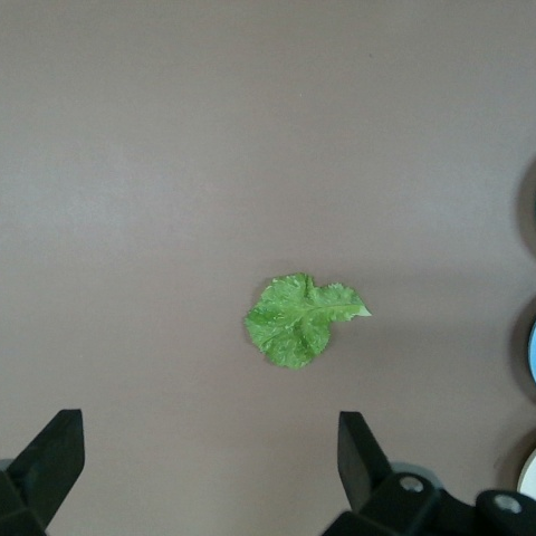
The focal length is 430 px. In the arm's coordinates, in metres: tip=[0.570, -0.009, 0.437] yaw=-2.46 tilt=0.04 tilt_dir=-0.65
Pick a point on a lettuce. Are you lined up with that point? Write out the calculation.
Lettuce: at (299, 321)
Going straight down, the gripper lands at: (234, 301)
Offset right in the image ≈ 0.090 m
Offset up in the image ≈ -0.028 m
Image right, in the arm's axes = (cos(yaw), sin(yaw)) = (cos(-2.46), sin(-2.46)) = (-0.777, -0.630)
Image up, in the arm's axes = (-sin(yaw), cos(yaw)) = (0.630, -0.777)
Move = offset right × image right + offset up × image up = 0.090 × (-0.777, -0.630) + (-0.028) × (0.630, -0.777) = (-0.088, -0.035) m
New position = tip + move = (0.570, -0.009) + (-0.088, -0.035) = (0.482, -0.044) m
Distance to move = √((-0.088)² + (-0.035)²) = 0.095 m
Lined up (within 0.02 m)? 0.095 ≥ 0.02, so no
